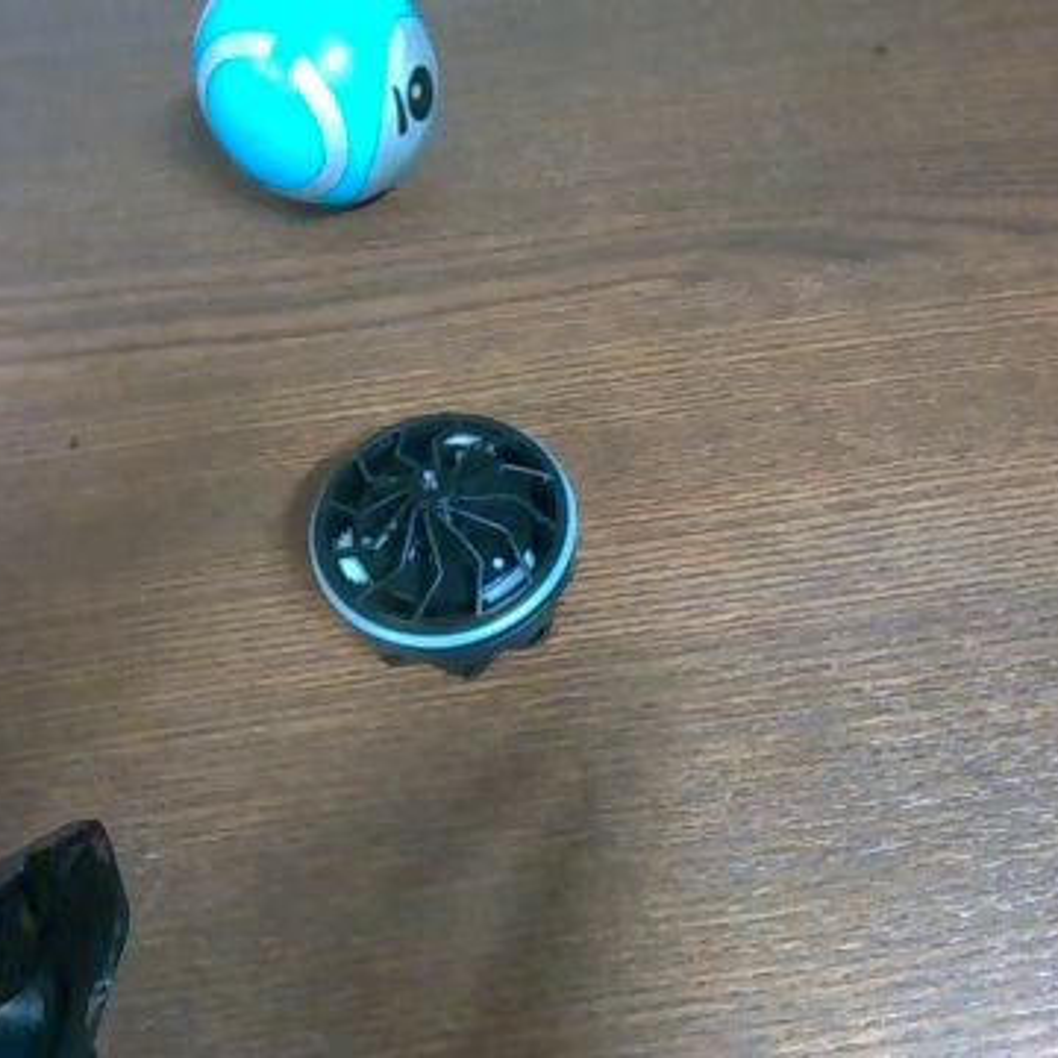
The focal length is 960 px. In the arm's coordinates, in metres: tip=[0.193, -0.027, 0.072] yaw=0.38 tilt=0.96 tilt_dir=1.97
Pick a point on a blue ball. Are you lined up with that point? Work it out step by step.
Blue ball: at (315, 69)
Where the gripper would land if lowered straight down: (589, 967)
Error right in the image ≈ -0.062 m
Error up in the image ≈ 0.183 m
Image right, in the arm's axes = (cos(yaw), sin(yaw)) = (cos(0.38), sin(0.38)) = (0.929, 0.371)
Image up, in the arm's axes = (-sin(yaw), cos(yaw)) = (-0.371, 0.929)
Move = error right · image right + error up · image up = -0.062 · (0.929, 0.371) + 0.183 · (-0.371, 0.929) = (-0.125, 0.147) m
New position = tip + move = (0.193, -0.027) + (-0.125, 0.147) = (0.068, 0.120) m
Distance to move = √((-0.125)² + 0.147²) = 0.193 m
Lined up (within 0.02 m)? 0.193 ≥ 0.02, so no
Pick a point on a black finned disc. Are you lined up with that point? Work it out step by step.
Black finned disc: at (442, 533)
Where the gripper would land if lowered straight down: (589, 967)
Error right in the image ≈ -0.028 m
Error up in the image ≈ 0.075 m
Image right, in the arm's axes = (cos(yaw), sin(yaw)) = (cos(0.38), sin(0.38)) = (0.929, 0.371)
Image up, in the arm's axes = (-sin(yaw), cos(yaw)) = (-0.371, 0.929)
Move = error right · image right + error up · image up = -0.028 · (0.929, 0.371) + 0.075 · (-0.371, 0.929) = (-0.054, 0.059) m
New position = tip + move = (0.193, -0.027) + (-0.054, 0.059) = (0.139, 0.032) m
Distance to move = √((-0.054)² + 0.059²) = 0.080 m
Lined up (within 0.02 m)? 0.080 ≥ 0.02, so no
